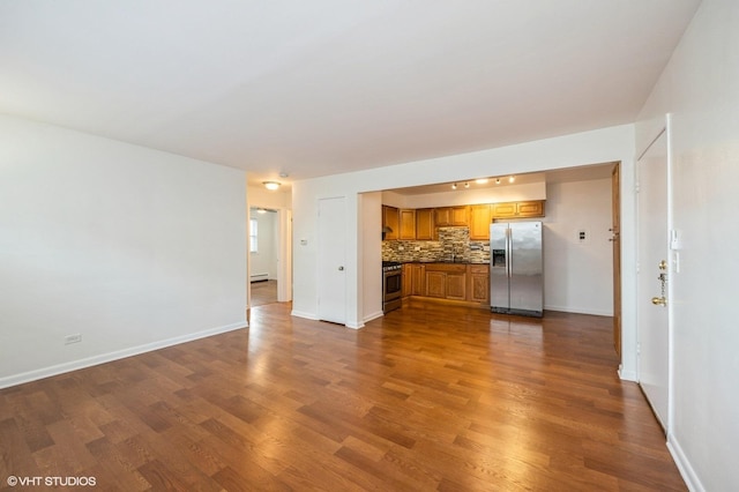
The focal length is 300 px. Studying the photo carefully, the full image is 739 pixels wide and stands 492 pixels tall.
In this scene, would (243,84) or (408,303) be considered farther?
(408,303)

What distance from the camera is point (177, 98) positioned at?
248 centimetres

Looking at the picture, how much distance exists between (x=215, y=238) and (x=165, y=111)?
221cm

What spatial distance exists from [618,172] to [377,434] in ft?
11.4

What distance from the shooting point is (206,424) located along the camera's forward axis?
2.26 m

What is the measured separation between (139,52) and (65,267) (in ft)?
8.82

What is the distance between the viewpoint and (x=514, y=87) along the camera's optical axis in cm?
227

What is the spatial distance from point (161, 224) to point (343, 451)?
3665mm

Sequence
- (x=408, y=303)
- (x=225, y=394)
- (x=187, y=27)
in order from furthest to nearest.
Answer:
1. (x=408, y=303)
2. (x=225, y=394)
3. (x=187, y=27)

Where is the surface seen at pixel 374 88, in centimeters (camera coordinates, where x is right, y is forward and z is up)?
(4, 228, 120)

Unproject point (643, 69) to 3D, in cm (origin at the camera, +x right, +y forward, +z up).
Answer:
(190, 207, 122)

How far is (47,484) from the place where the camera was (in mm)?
1711

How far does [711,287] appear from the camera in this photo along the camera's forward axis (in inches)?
56.4

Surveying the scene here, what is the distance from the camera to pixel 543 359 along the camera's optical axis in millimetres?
3467

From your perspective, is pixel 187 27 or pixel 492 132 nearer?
pixel 187 27

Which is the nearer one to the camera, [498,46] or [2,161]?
[498,46]

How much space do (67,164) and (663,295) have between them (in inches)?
221

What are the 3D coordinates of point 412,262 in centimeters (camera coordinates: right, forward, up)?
(103, 709, -40)

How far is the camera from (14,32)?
5.59ft

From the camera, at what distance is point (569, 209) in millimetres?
5828

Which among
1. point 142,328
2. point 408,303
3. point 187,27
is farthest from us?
point 408,303

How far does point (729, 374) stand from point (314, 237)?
4.92 meters

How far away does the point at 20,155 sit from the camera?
2953 mm
